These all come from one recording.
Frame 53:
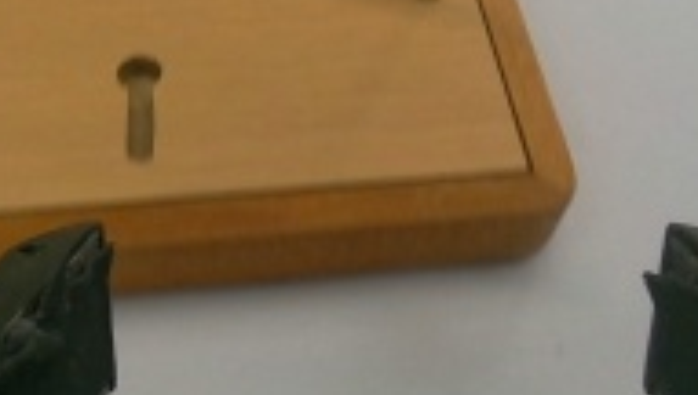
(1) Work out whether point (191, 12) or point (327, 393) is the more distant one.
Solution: Farther: point (191, 12)
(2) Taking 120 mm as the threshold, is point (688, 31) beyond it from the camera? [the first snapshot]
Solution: Yes.
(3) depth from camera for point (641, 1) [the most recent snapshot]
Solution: About 226 mm.
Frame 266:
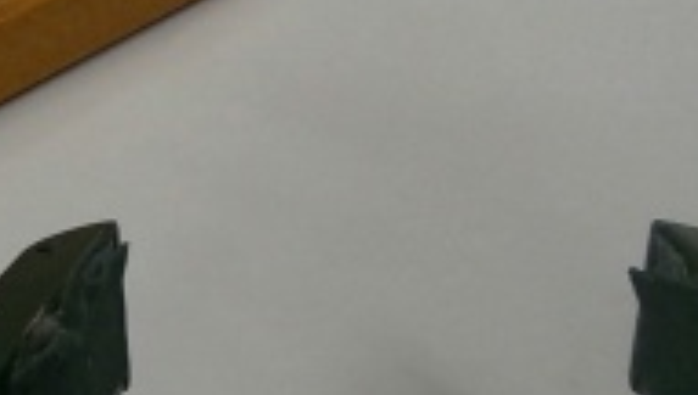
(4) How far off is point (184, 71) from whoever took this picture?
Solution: The camera is 189 mm from point (184, 71).
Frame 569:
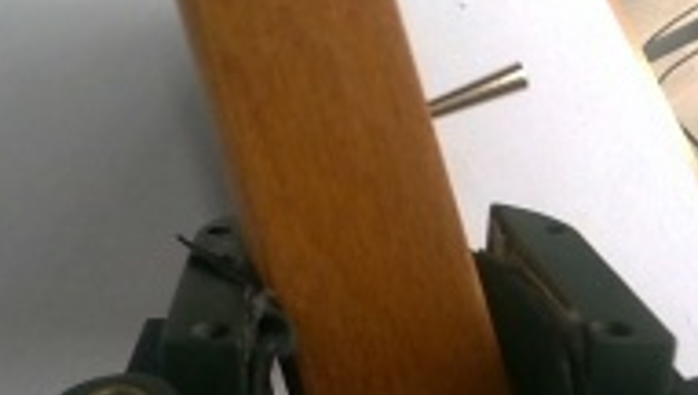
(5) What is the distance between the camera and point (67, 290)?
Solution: Looks like 187 mm.
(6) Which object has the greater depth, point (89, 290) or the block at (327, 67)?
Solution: Looks like point (89, 290).
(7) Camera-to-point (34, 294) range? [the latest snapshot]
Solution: Estimated at 181 mm.
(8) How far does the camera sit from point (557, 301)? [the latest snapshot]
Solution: Estimated at 88 mm.
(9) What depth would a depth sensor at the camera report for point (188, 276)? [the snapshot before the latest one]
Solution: Its depth is about 156 mm.
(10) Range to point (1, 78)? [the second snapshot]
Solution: Maybe 179 mm.
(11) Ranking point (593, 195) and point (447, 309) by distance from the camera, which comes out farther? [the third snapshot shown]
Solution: Point (593, 195), by depth.
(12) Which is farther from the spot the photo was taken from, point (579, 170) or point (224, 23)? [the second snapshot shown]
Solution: Point (224, 23), by depth.
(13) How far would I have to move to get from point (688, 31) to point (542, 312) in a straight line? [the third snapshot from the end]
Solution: Roughly 99 mm in a straight line.
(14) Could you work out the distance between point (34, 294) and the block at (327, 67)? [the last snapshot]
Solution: 118 mm or so.
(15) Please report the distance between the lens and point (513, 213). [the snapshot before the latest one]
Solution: Depth: 161 mm.
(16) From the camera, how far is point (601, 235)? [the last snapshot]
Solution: 349 mm.
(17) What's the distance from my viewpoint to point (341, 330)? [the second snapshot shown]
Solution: Point (341, 330) sits about 147 mm away.
